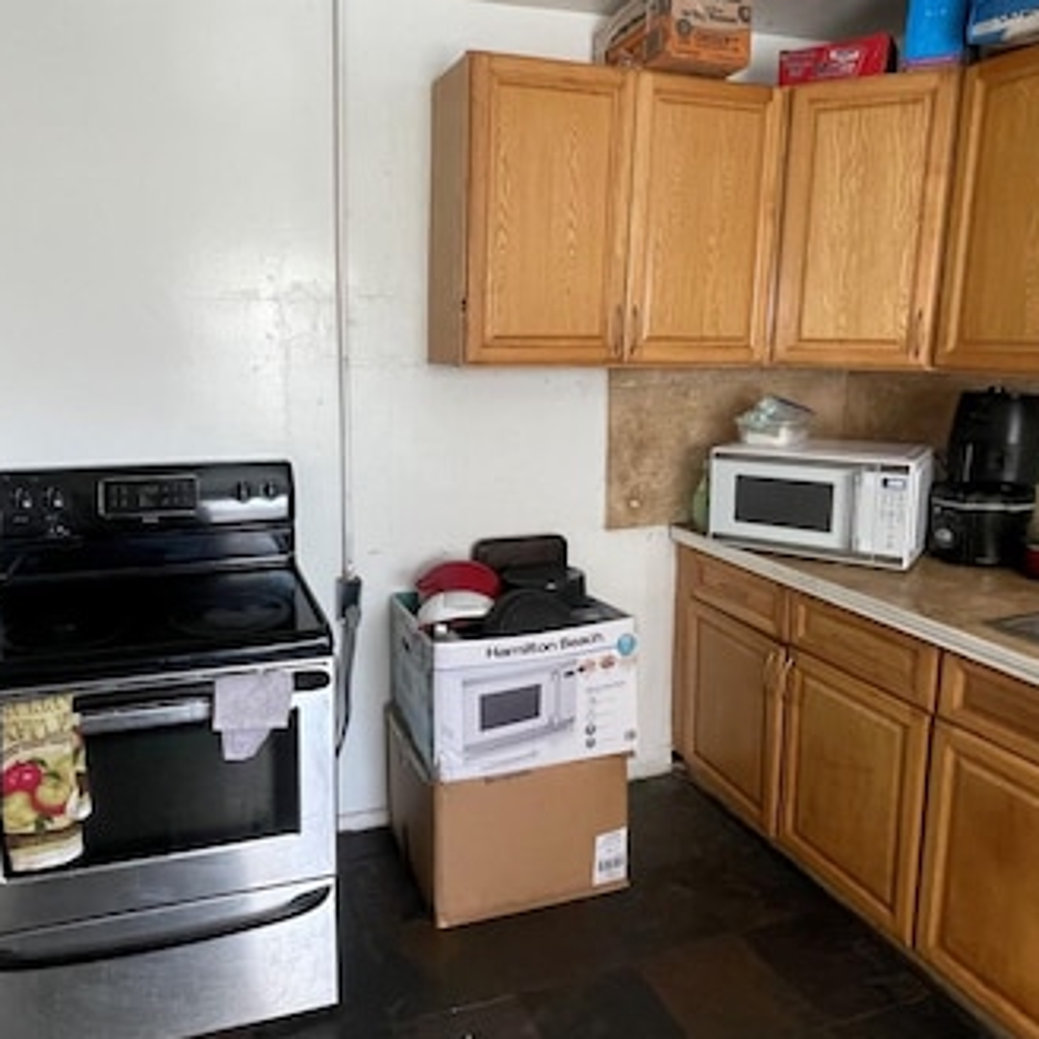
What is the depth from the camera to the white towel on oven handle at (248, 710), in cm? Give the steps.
Edges: (249, 671), (249, 759)
Actual span parallel to the image plane ≈ 17.8 cm
Apparent span = 759 − 671 = 88 px
Focal length ≈ 820 px
Depth = focal length × actual span ÷ apparent span = 820 × 17.8 ÷ 88 = 165.9 cm
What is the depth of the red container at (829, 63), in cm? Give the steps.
Edges: (776, 72), (897, 50)
Actual span parallel to the image plane ≈ 32.8 cm
Apparent span = √((897 − 776)² + (72 − 50)²) = 123 px
Depth = focal length × actual span ÷ apparent span = 820 × 32.8 ÷ 123 = 218.7 cm
